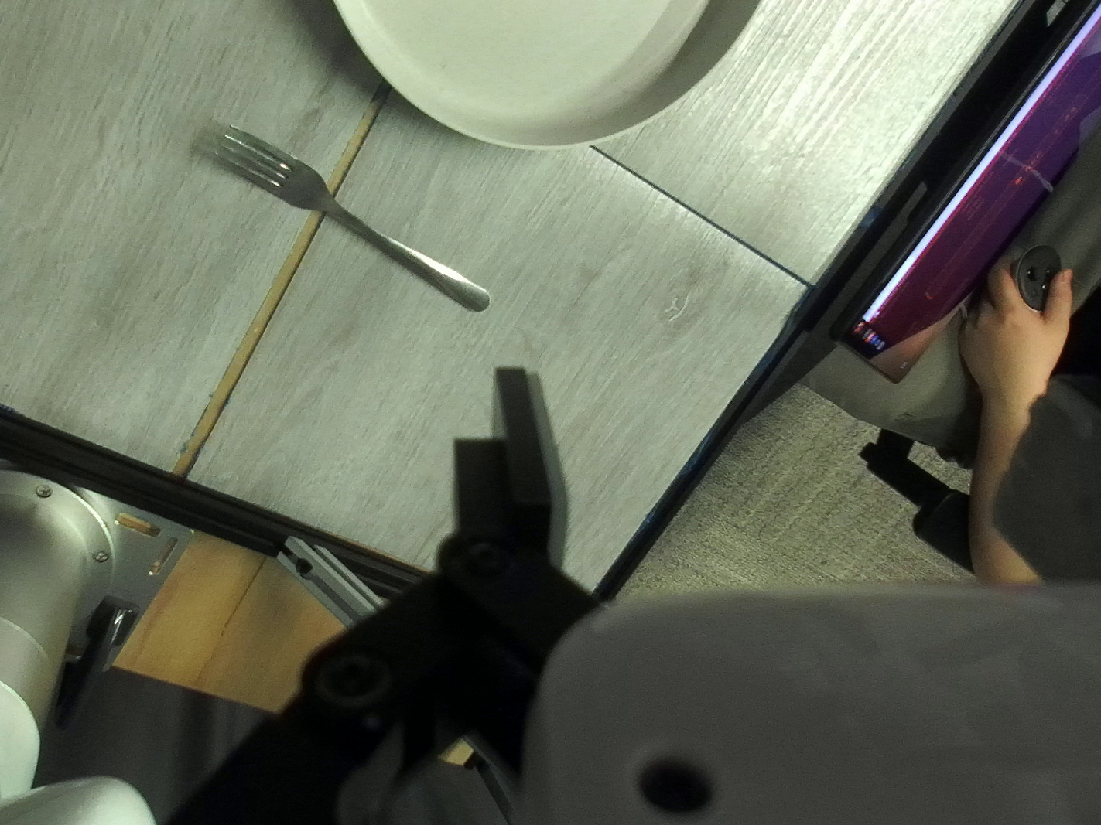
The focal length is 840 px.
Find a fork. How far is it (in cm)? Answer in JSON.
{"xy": [264, 165], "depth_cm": 45.4}
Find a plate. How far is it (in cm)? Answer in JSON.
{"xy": [537, 66], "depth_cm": 45.8}
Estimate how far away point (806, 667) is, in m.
0.073
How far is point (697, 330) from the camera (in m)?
0.548
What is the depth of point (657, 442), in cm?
57.9
